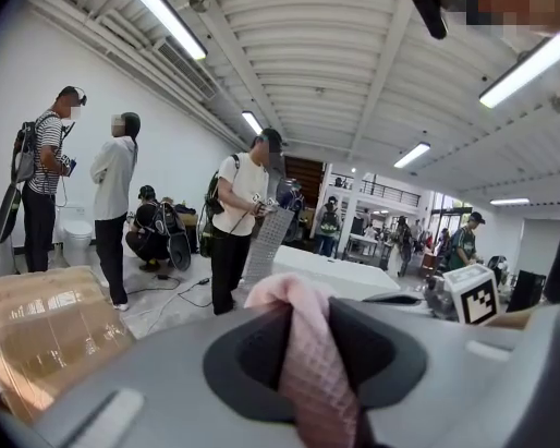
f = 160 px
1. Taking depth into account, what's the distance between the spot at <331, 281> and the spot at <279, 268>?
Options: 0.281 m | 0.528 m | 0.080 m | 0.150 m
0.528 m
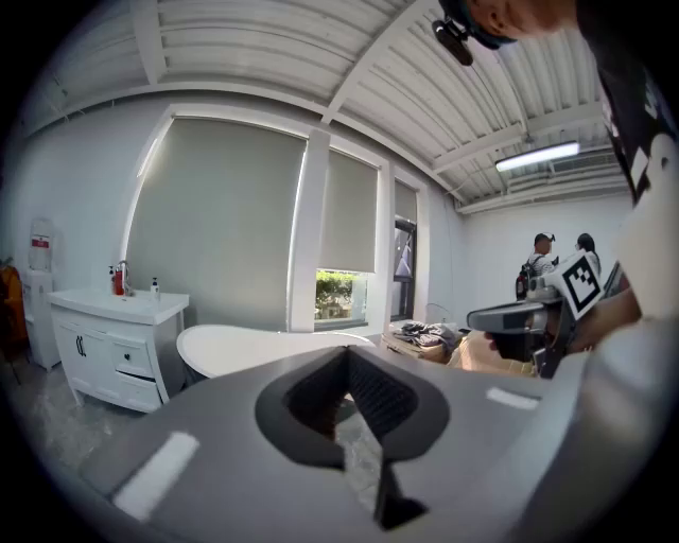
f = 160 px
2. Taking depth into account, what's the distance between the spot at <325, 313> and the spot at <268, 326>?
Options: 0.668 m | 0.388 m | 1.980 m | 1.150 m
0.668 m
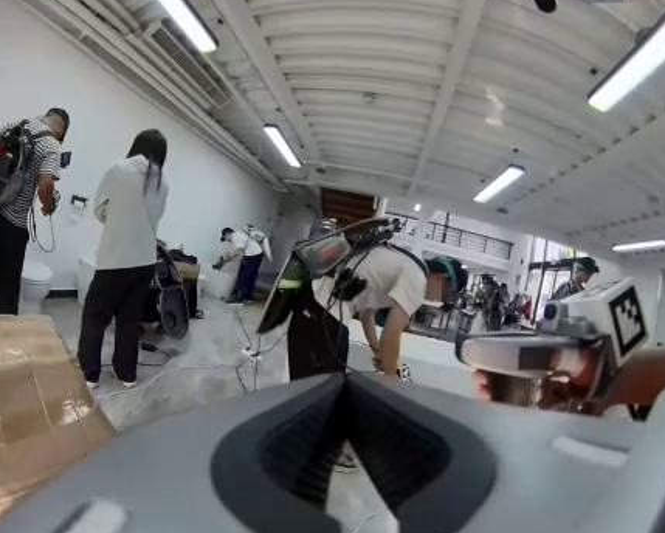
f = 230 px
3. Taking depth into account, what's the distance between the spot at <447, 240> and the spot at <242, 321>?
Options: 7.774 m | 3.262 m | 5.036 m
5.036 m
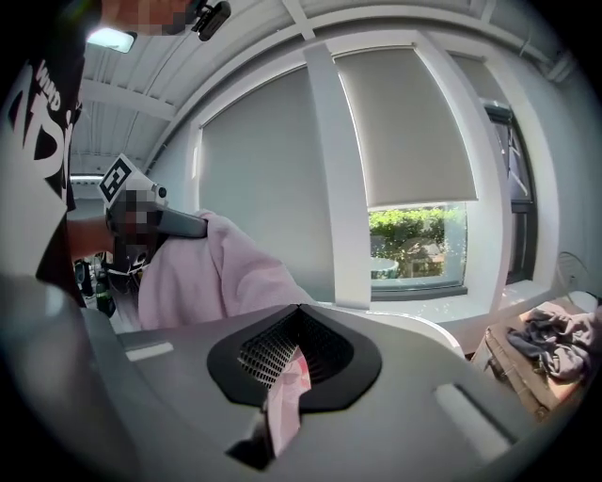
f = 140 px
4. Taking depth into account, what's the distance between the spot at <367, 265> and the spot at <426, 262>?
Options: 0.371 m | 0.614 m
0.614 m
